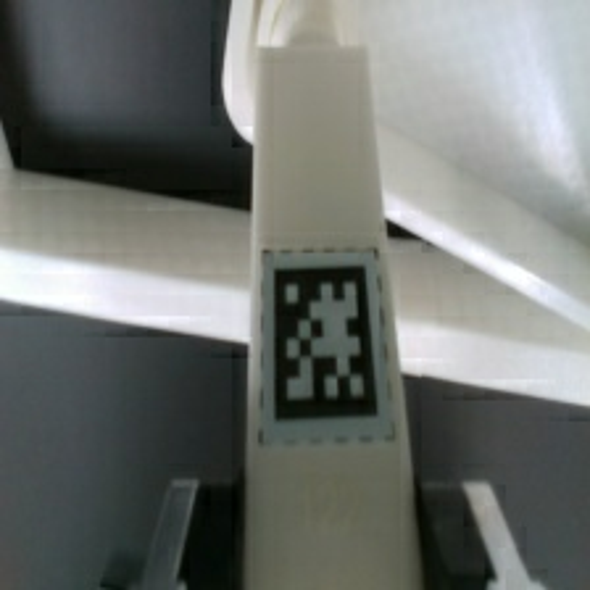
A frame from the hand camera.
Along the viewing direction, how far away is pixel x=14, y=35?
A) 17.5 cm
B) 75.0 cm
C) 36.2 cm
A) 17.5 cm

Judge whether pixel x=554, y=201 lies more than 30 cm away from the camera.
A) No
B) Yes
A) No

how far away is pixel x=114, y=430 from the camera in this shot
A) 7.3 cm
B) 30.0 cm
C) 14.8 cm
B) 30.0 cm

Check which of pixel x=193, y=433 and pixel x=183, y=138 is farther from the camera.
A) pixel x=183, y=138
B) pixel x=193, y=433
B) pixel x=193, y=433

